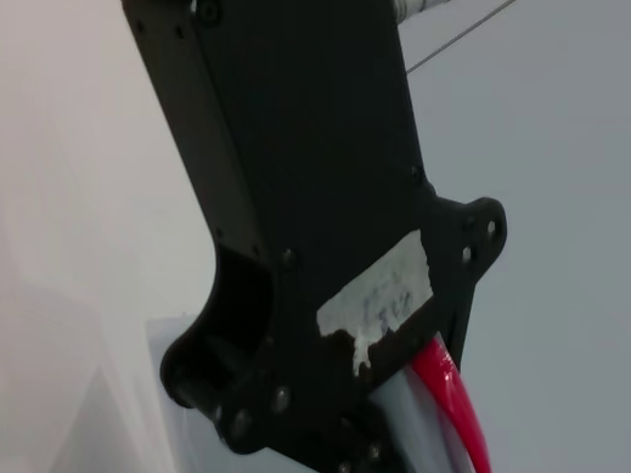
How far is the spot at x=141, y=179 from me, looking through this camera, in meters? Tell me briefly. About 0.36 meters from the camera.
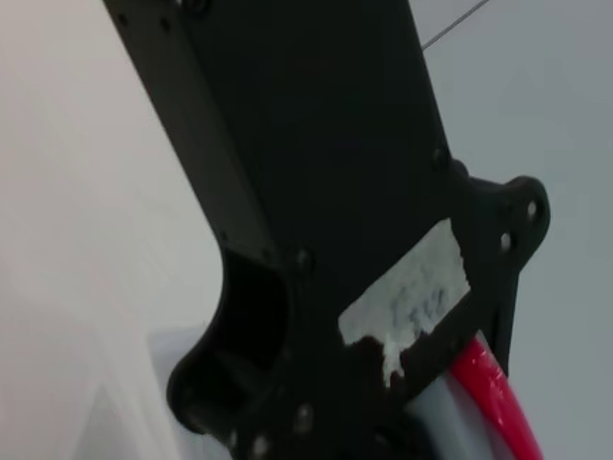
How far is the spot at x=327, y=107 from me, looking through this camera, in meters? Tell me briefly. About 0.13 meters from the camera.
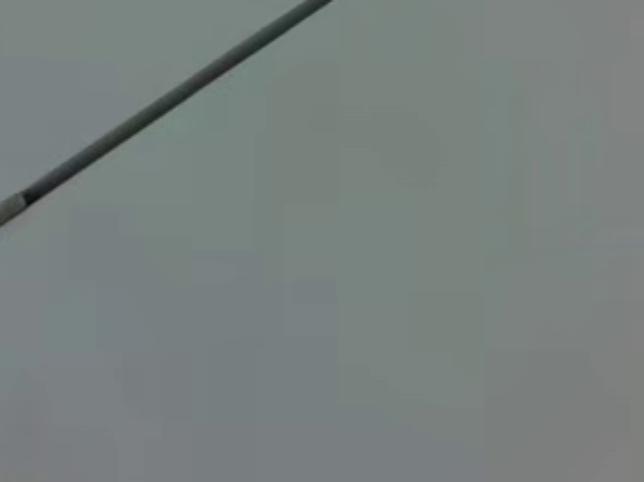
How far is the spot at x=554, y=344 from me, looking through this camera, in meters? Tell me briefly. About 0.32 meters from the camera.
